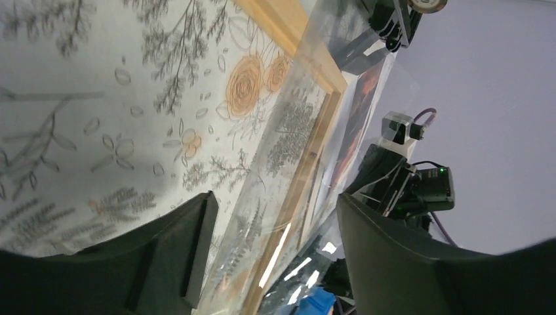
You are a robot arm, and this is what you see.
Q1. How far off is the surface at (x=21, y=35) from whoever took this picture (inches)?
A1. Roughly 2.9 in.

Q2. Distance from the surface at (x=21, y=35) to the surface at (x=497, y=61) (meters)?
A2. Roughly 0.951 m.

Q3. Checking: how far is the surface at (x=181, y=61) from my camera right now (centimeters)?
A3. Roughly 12.3 cm.

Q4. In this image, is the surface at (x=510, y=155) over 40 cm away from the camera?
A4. Yes.

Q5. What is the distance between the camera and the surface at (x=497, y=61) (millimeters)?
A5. Roughly 735 mm.

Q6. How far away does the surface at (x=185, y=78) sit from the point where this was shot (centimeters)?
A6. Roughly 12.9 cm.

